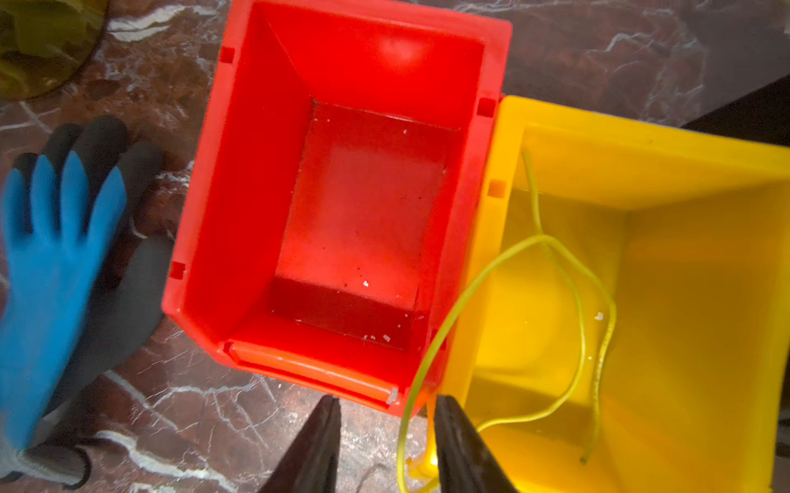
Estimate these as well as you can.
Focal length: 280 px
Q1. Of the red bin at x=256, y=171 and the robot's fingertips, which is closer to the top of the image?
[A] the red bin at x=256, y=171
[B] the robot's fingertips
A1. A

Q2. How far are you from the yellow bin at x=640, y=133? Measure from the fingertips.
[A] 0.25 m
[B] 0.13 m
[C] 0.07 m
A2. B

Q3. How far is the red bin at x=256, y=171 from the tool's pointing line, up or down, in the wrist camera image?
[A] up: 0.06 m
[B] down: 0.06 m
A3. A

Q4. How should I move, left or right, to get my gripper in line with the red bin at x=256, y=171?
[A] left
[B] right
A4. A

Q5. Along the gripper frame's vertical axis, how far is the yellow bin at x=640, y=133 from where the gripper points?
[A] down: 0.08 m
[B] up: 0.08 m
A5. B

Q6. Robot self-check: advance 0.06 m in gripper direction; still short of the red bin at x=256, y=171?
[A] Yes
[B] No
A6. A

